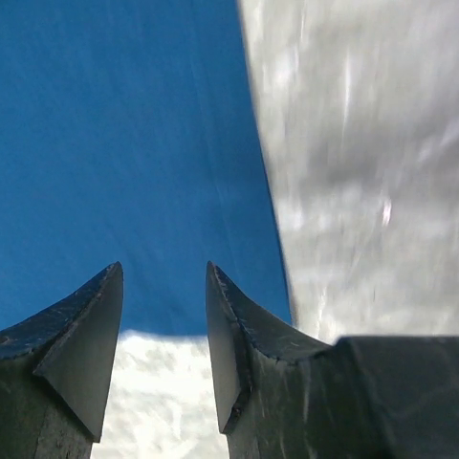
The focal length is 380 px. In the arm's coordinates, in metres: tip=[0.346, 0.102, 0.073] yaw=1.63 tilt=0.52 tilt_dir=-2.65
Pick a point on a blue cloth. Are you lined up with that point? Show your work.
Blue cloth: pixel (50, 141)
Going straight down, the gripper lands at: (193, 219)
Error right in the picture ~ -0.079 m
Error up in the picture ~ 0.040 m
Picture right, in the arm's axes = (cos(yaw), sin(yaw)) = (cos(1.63), sin(1.63)) = (-0.059, 0.998)
Picture up, in the arm's axes = (-sin(yaw), cos(yaw)) = (-0.998, -0.059)
Move = error right * picture right + error up * picture up = -0.079 * (-0.059, 0.998) + 0.040 * (-0.998, -0.059) = (-0.035, -0.081) m
Target = tip + move = (0.346, 0.102) + (-0.035, -0.081) = (0.311, 0.021) m
Length of the move = sqrt((-0.035)**2 + (-0.081)**2) = 0.088 m
Lined up (within 0.02 m)? 0.088 >= 0.02, so no
